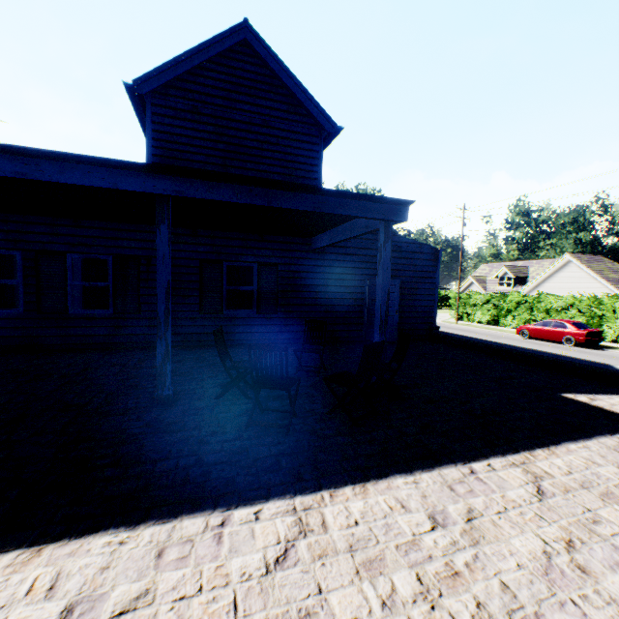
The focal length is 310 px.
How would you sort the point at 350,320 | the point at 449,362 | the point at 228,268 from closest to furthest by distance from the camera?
the point at 449,362 < the point at 228,268 < the point at 350,320

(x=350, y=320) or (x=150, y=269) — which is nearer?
(x=150, y=269)

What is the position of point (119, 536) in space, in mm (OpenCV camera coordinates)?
(-1396, 1666, 2273)

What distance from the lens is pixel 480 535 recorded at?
2.38m

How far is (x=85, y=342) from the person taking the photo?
8.53 meters

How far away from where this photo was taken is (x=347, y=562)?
6.93ft

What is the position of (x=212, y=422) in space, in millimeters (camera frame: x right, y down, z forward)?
(-1320, 1530, 4203)

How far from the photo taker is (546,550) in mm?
2258

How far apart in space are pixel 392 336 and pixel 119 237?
9083 millimetres

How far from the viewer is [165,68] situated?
8.10m

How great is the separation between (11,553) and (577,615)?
3.61m

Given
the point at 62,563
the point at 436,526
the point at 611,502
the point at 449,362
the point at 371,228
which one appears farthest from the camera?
the point at 449,362

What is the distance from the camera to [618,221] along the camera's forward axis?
63844 millimetres

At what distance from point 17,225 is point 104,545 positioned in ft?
29.7

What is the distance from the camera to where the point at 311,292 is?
34.5 ft

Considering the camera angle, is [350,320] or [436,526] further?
[350,320]

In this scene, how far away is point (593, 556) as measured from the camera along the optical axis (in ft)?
7.28

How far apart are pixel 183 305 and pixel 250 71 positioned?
7334 mm

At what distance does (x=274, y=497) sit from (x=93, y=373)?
5324 mm

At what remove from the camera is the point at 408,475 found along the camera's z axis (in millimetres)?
3129

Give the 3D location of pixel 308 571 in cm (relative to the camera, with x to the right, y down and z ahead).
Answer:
(-1, 172, 204)

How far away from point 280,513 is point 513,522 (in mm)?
1897
